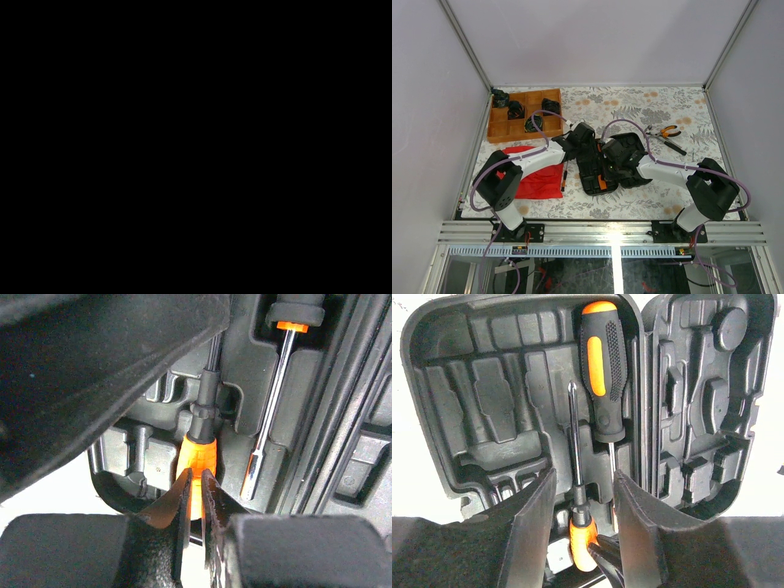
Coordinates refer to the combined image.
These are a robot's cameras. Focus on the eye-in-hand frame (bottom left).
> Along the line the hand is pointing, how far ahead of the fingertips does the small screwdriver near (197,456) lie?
Something like 5 millimetres.
